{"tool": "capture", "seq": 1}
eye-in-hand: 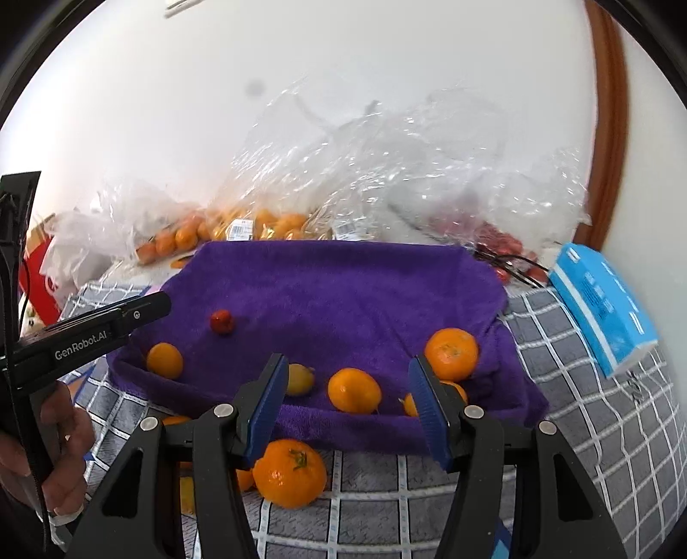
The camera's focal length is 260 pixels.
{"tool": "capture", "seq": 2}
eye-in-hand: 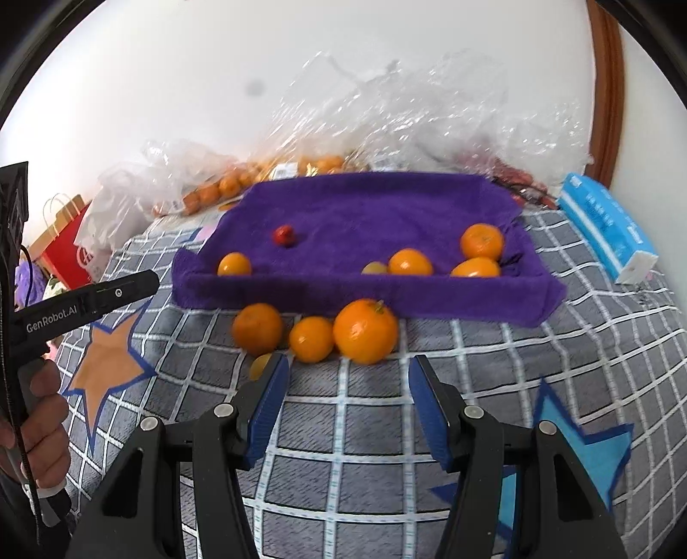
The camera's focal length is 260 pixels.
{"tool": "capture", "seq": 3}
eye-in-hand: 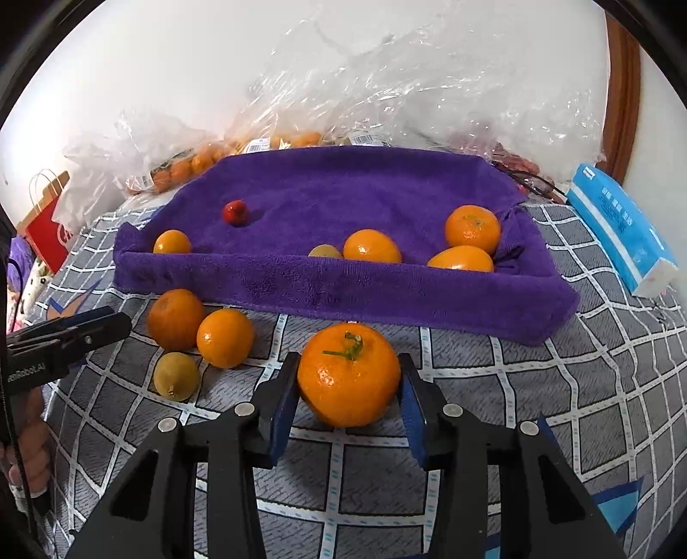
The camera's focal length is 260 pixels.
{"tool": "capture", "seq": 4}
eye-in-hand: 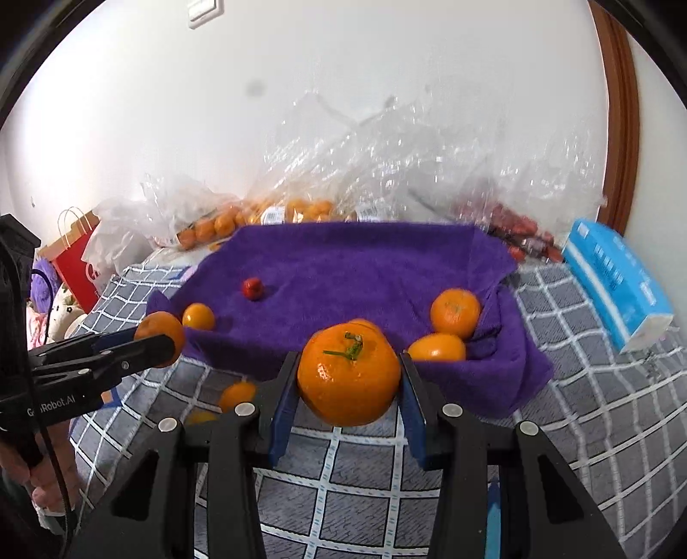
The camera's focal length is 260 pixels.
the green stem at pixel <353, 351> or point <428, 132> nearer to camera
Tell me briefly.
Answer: That's the green stem at pixel <353, 351>.
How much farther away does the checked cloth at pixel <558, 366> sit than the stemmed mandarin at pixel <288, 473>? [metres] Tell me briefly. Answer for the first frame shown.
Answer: By about 0.07 metres.
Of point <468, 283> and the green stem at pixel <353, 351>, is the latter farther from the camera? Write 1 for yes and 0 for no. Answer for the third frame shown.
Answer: 0
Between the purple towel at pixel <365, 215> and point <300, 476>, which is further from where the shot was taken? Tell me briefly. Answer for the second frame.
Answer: The purple towel at pixel <365, 215> sits farther back.
